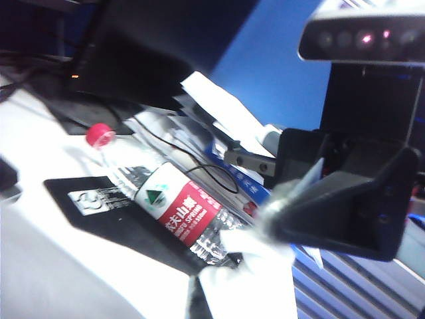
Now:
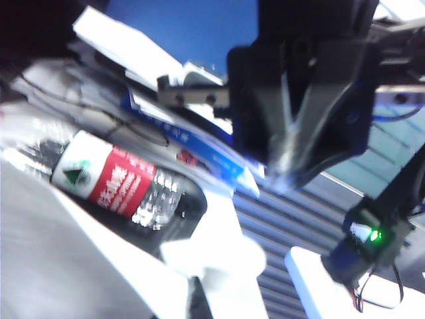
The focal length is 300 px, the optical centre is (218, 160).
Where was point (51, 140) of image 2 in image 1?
[144, 165]
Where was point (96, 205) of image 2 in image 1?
[164, 227]
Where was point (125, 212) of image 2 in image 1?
[187, 240]
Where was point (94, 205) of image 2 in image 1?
[162, 226]
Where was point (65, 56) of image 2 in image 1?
[170, 107]
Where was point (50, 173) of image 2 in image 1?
[136, 189]
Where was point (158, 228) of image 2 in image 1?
[211, 262]
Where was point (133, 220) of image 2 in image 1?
[192, 249]
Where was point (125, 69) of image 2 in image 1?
[215, 120]
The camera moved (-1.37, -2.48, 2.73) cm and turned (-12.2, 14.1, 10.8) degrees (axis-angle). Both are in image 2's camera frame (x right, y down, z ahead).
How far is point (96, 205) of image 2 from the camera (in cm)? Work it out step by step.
In image 1: (164, 227)
Lens distortion: small
Corrected for the turn = (164, 227) rotated by (12.2, -14.1, -10.8) degrees = (94, 181)
Shift in y = 181 - 205 = -24 px
Pixels from centre = 181 - 160 = 21 px
Depth = (focal length * move down - pixels from centre * move ahead) / shift = (300 * (-2.48) - 21 * 2.73) / (-24) = (-744 - 57.33) / (-24) = -801.33 / (-24) = 33.4 cm
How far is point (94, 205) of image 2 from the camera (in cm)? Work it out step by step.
In image 1: (162, 226)
Lens distortion: small
Corrected for the turn = (162, 226) rotated by (12.2, -14.1, -10.8) degrees = (92, 180)
Shift in y = 180 - 205 = -25 px
Pixels from centre = 180 - 160 = 20 px
Depth = (focal length * move down - pixels from centre * move ahead) / shift = (300 * (-2.48) - 20 * 2.73) / (-25) = (-744 - 54.6) / (-25) = -798.6 / (-25) = 31.9 cm
